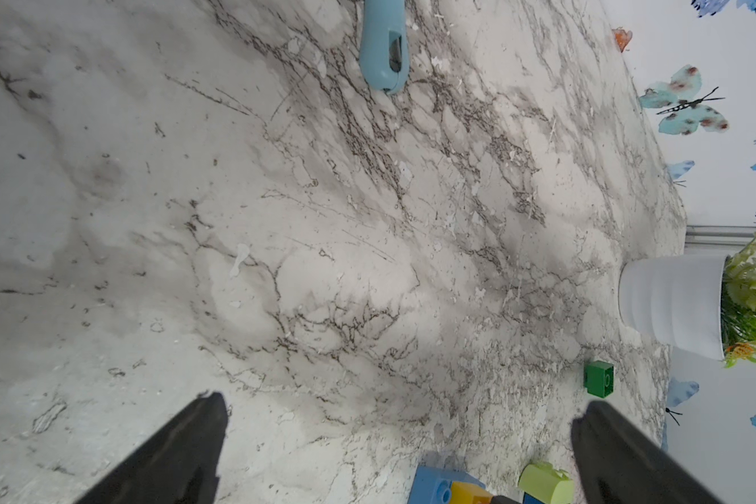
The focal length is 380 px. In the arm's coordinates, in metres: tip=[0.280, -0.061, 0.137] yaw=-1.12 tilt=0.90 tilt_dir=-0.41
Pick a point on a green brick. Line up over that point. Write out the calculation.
Green brick: pixel (545, 481)
Going straight down, the gripper lands at: (218, 323)
Offset right in the image: about 0.285 m
Offset up in the image: about -0.176 m
Image right, in the arm's axes = (cos(yaw), sin(yaw)) = (cos(-1.12), sin(-1.12)) = (0.436, -0.900)
Image up, in the arm's axes = (-sin(yaw), cos(yaw)) = (0.900, 0.436)
Move = offset right * image right + offset up * image up = 0.285 * (0.436, -0.900) + (-0.176) * (0.900, 0.436) = (-0.034, -0.333) m
New position = tip + move = (0.280, -0.061) + (-0.034, -0.333) = (0.246, -0.394) m
Length of the move = sqrt((-0.034)^2 + (-0.333)^2) = 0.335 m
Lined up already (within 0.02 m)? 0.335 >= 0.02, so no
